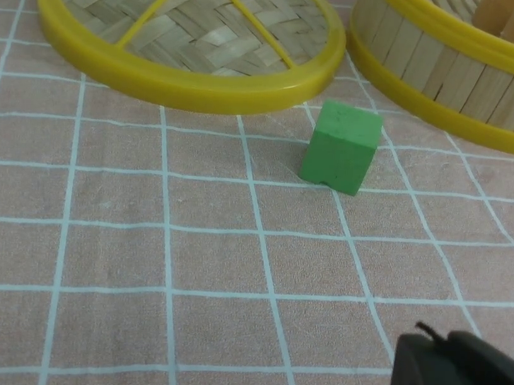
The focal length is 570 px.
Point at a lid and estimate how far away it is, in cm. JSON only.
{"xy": [193, 86], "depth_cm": 33.8}
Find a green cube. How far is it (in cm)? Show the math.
Pixel: (342, 148)
Edges: (328, 186), (356, 108)
Span in the image = √((356 - 328)² + (186 - 108)²) = 83 px
Physical span ≈ 4.6 cm
Distance from the camera = focal length × physical span / span in the image = 570 × 4.6 / 83 = 31.6 cm
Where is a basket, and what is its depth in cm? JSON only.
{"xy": [477, 92], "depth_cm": 36.3}
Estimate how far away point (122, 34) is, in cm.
35.0
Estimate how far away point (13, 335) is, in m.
0.22
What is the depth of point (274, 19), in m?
0.39
